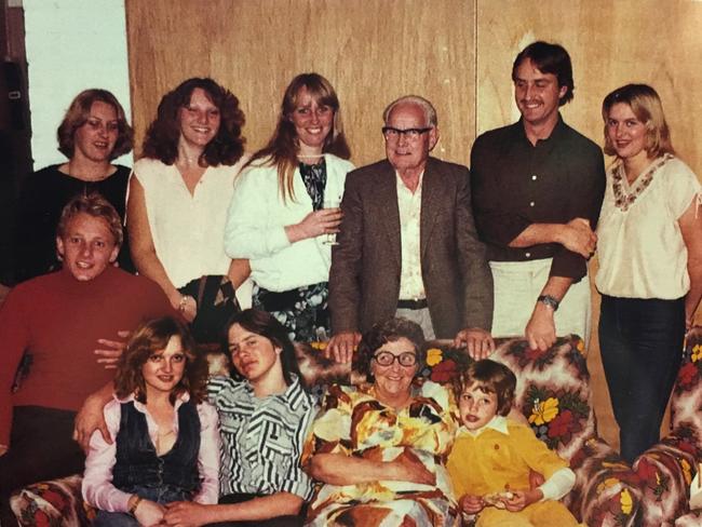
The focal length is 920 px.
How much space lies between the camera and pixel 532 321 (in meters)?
3.28

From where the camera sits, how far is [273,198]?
327cm

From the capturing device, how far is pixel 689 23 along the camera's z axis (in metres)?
3.27

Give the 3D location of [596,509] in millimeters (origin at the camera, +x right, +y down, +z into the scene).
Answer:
(774, 774, 2906)

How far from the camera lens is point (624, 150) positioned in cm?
325

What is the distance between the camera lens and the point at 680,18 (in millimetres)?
3266

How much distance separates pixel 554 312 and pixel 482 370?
36 centimetres

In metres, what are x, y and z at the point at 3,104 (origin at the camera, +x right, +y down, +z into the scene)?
(-1.21, -0.55, 3.21)

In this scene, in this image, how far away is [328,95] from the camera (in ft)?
10.6

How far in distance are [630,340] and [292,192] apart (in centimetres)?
131

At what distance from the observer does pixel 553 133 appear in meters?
3.26

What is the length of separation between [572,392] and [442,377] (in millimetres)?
448

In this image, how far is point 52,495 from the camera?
2.89 m

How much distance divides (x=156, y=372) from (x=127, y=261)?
1.34 ft

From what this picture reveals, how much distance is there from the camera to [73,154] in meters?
3.23

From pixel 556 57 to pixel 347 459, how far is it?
157 centimetres

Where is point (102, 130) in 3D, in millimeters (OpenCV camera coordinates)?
(-873, -468, 3236)

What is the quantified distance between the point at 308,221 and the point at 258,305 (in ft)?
1.13
